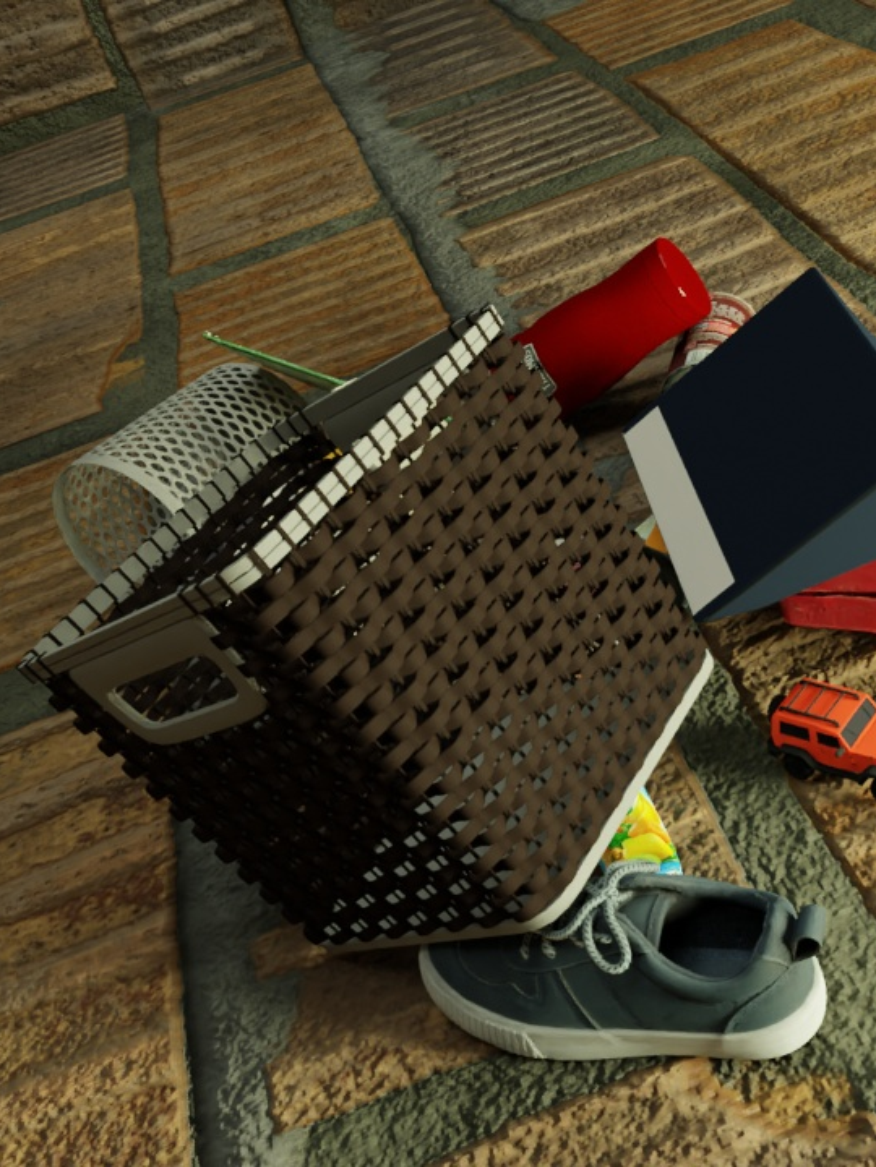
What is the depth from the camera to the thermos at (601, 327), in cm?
127.8
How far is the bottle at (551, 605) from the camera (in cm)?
106.8
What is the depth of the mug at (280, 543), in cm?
115.4
